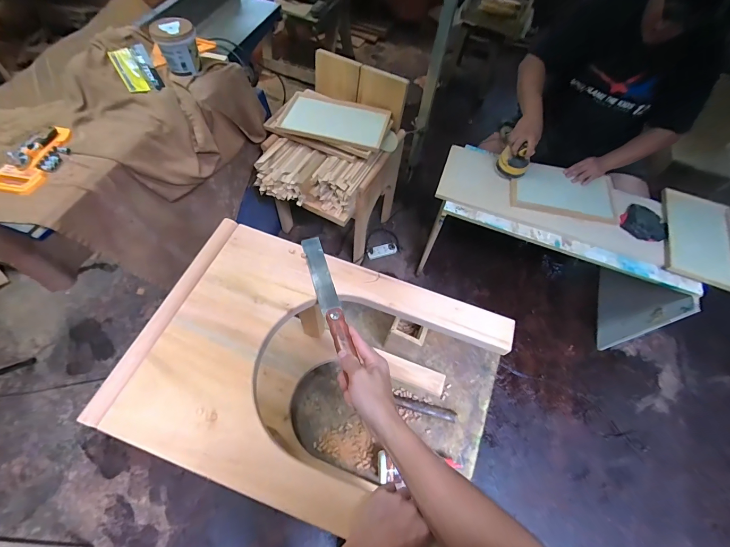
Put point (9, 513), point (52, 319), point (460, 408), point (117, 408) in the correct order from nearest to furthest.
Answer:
point (117, 408), point (460, 408), point (9, 513), point (52, 319)

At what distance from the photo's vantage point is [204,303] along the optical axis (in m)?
0.539

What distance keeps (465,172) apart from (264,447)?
1194 mm

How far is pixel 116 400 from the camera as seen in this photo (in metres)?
0.467

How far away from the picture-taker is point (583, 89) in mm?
1374

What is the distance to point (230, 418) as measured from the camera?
1.531 feet

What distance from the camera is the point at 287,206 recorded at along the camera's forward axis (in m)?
1.781

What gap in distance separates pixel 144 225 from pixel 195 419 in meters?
0.872

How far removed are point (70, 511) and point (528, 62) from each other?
8.012ft

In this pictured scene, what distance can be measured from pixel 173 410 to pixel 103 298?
5.156 feet

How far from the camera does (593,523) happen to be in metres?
1.320

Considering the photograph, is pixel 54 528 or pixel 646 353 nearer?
pixel 54 528

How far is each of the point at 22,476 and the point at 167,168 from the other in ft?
4.243

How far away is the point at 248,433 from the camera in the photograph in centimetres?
46.0

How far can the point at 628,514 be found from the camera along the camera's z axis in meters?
1.332

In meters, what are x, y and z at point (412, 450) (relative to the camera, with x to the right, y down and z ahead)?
(0.058, 0.217, 0.404)

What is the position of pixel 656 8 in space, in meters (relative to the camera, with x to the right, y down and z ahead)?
(0.985, -0.897, 1.114)

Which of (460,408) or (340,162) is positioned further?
(340,162)

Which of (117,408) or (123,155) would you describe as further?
(123,155)

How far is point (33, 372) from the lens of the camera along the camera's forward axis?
1424mm

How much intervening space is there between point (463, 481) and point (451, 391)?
0.606m

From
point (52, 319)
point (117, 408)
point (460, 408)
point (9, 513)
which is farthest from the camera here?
point (52, 319)

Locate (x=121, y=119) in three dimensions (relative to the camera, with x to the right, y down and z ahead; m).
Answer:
(-0.747, -0.474, 1.013)
